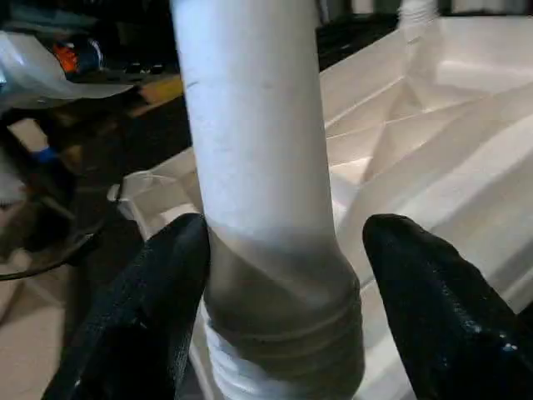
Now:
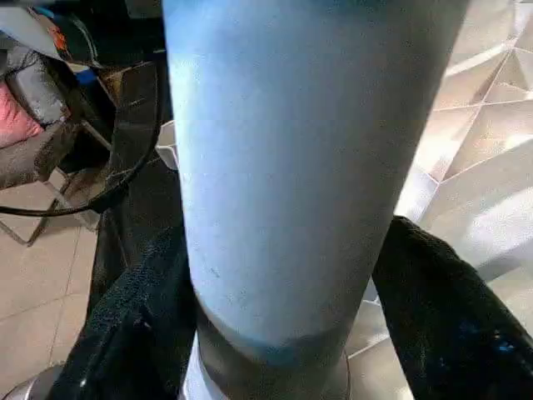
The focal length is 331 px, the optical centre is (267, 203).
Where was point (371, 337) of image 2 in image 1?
hidden
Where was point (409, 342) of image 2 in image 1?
on the gripper
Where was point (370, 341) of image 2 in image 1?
hidden
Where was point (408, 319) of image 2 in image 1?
on the gripper
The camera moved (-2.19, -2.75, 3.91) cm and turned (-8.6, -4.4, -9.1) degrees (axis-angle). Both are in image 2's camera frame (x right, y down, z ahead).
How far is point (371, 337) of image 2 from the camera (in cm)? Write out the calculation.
Match in image 1: hidden, so can't triangulate
Depth ≈ 20.4 cm
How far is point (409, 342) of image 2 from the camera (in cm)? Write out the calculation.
Match in image 1: it moves with the camera, so can't triangulate
Depth ≈ 7.3 cm
